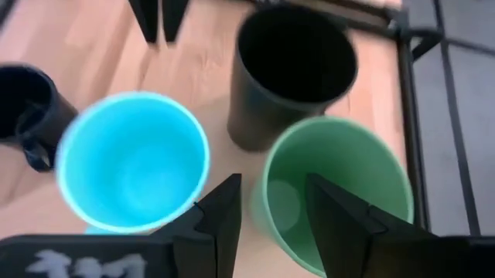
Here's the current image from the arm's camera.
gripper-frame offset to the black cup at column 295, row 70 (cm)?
right by 2.6 cm, up by 3.8 cm, forward by 11.0 cm
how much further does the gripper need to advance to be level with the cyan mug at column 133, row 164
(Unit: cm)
10.9 cm
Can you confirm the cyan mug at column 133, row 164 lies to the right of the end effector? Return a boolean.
false
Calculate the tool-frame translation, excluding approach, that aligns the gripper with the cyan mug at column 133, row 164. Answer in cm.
left by 11.6 cm, down by 4.5 cm
